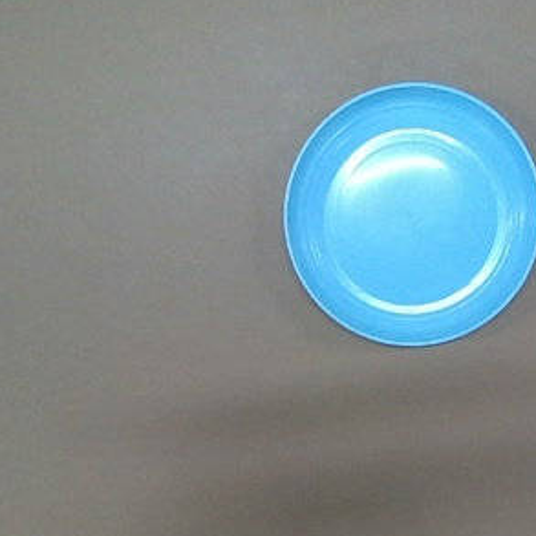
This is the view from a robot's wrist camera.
the blue plate located at (x=414, y=216) est. width: 19.6 cm
